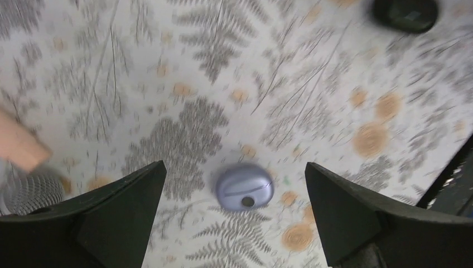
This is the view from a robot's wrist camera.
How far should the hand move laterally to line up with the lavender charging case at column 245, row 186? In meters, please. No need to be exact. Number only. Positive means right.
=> +0.01
